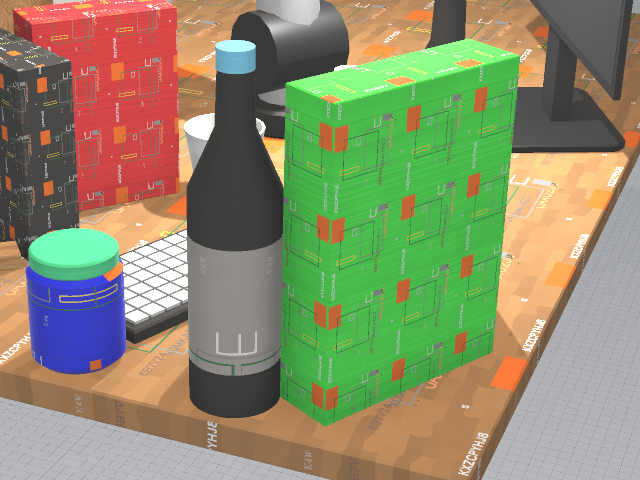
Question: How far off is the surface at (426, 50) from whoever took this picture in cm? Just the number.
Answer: 110

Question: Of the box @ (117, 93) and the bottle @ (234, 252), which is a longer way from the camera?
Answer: box

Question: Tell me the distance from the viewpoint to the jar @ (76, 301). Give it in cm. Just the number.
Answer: 112

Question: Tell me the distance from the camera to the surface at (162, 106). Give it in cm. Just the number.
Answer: 146

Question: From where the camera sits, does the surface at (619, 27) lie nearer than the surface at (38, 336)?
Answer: no

